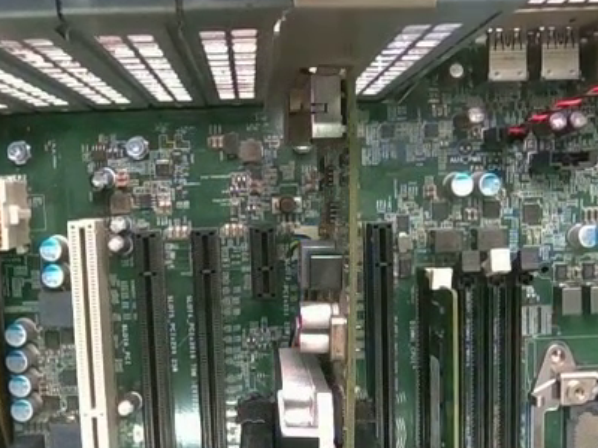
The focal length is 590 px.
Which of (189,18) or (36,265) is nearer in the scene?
(189,18)

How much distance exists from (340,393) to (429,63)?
0.283ft

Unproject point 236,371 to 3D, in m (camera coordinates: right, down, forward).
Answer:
(-0.023, 0.054, 0.213)

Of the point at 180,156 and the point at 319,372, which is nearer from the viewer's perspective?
the point at 319,372

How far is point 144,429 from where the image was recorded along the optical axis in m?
0.210

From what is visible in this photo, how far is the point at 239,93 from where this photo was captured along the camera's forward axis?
187mm

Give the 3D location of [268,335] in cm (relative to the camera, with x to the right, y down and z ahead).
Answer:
(-1.1, 4.1, 21.4)

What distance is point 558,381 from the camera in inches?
8.70

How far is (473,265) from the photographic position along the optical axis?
7.86 inches

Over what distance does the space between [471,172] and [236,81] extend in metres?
0.097

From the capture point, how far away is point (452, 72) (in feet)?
0.666

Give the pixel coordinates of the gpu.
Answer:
(350, 323)

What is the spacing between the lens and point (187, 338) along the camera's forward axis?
0.694ft

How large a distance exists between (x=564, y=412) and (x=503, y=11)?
16.9 cm

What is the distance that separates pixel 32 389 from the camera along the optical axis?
203mm

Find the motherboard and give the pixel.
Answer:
[227,191]

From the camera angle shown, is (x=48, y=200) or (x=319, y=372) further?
(x=48, y=200)

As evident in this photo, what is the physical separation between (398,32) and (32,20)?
70mm

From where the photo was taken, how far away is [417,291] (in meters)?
0.218
